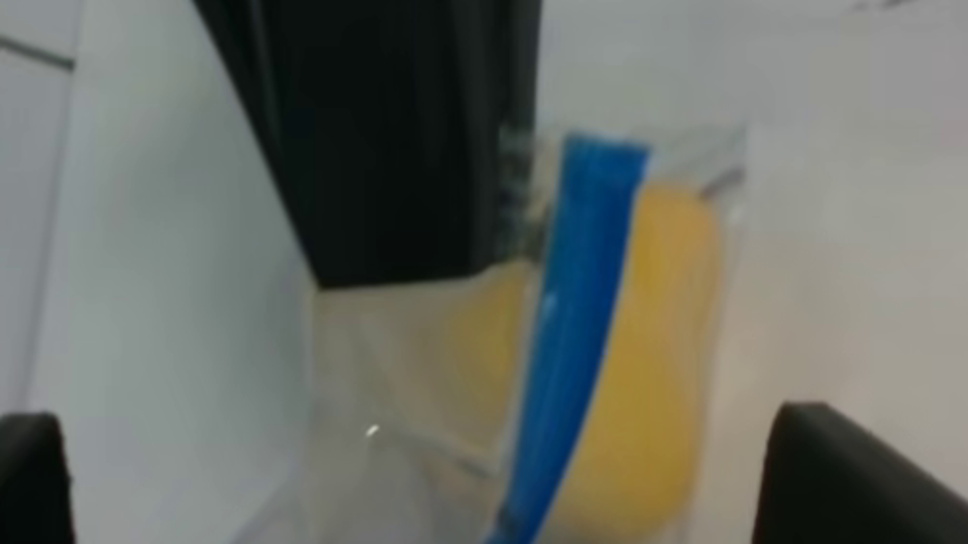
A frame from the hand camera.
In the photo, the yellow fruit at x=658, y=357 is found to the right of the gripper.
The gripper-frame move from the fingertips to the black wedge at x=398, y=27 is 2 mm left, 45 mm up and 22 mm forward.
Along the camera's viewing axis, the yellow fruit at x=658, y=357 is 271 mm out.
